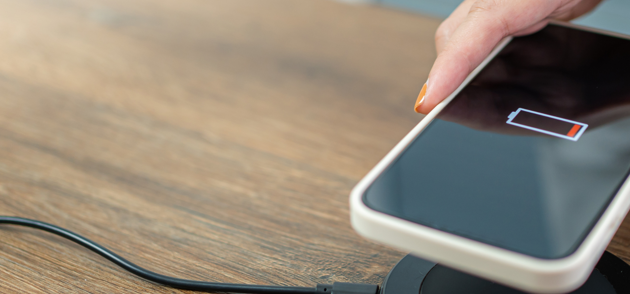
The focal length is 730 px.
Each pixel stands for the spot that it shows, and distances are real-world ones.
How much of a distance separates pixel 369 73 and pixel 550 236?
36 centimetres

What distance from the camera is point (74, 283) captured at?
0.42 meters

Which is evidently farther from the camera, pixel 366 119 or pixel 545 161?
pixel 366 119

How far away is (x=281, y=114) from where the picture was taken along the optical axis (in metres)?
0.59

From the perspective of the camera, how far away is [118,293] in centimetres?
41

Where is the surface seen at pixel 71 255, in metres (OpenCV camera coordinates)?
(-0.15, 0.07, 0.44)

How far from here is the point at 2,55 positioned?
68 cm

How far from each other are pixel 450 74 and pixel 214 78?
27cm

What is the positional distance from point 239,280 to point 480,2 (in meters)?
0.24

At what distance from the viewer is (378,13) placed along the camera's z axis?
76 cm

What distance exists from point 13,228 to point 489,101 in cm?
31

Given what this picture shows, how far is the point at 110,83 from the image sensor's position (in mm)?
640

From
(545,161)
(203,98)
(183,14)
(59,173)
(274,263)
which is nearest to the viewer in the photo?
(545,161)

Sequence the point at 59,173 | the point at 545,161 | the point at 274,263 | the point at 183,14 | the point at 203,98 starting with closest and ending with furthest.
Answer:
the point at 545,161
the point at 274,263
the point at 59,173
the point at 203,98
the point at 183,14

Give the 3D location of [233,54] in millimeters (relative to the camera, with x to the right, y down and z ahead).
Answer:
(-75, -86, 685)

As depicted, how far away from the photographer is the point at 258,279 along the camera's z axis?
42 centimetres

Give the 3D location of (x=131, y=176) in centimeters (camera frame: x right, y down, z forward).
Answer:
(-13, 2, 52)

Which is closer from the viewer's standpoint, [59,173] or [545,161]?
[545,161]

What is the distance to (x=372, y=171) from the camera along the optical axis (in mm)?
352

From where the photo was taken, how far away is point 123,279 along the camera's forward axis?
0.42 meters

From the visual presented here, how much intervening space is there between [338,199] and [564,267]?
222 mm

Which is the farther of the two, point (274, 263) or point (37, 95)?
point (37, 95)

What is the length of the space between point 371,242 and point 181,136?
19 cm
